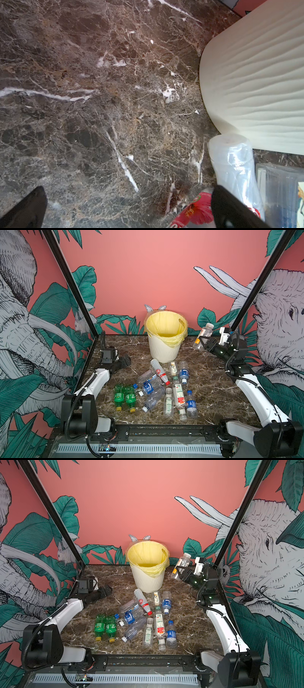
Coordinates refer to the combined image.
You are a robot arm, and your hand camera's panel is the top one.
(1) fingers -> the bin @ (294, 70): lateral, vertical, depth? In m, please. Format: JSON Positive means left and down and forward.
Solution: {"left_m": -0.179, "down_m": -0.032, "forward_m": 0.111}
